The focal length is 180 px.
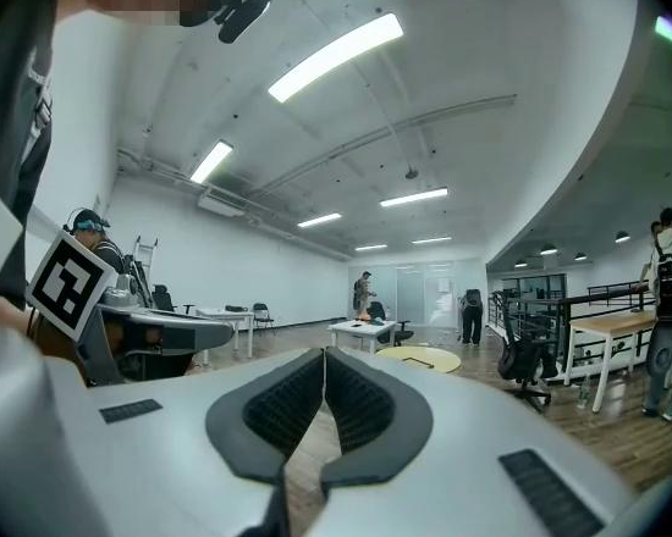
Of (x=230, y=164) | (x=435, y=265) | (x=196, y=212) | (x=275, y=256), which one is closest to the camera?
(x=230, y=164)

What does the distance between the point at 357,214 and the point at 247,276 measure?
370.0cm

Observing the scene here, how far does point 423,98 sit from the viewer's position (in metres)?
1.617

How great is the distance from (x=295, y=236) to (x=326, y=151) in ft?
9.478

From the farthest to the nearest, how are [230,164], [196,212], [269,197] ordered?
[269,197], [196,212], [230,164]

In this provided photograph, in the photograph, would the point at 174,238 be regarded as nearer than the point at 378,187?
Yes

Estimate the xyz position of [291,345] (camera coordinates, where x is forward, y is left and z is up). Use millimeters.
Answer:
(3622, 909, -1619)

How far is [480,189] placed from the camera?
12.125ft

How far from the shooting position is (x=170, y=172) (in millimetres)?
2500

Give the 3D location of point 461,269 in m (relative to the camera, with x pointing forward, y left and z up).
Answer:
(5.660, -4.264, -0.064)

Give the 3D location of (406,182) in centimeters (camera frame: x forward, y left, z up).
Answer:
(380.6, -161.4, 193.5)

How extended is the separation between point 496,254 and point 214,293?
695.9 cm

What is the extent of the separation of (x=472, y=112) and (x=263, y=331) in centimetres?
597.6

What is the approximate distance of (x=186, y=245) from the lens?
3178 millimetres

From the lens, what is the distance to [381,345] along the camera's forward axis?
3.869 m

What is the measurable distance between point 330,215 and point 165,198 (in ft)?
11.660

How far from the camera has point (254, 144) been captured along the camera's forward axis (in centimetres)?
240.6

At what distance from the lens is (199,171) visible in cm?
210.0

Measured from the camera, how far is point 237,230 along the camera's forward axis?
4195 mm

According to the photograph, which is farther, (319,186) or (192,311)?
(319,186)

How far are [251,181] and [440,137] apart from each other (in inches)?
144.11

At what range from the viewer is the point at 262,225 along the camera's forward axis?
14.136 ft

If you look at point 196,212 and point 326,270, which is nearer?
point 196,212
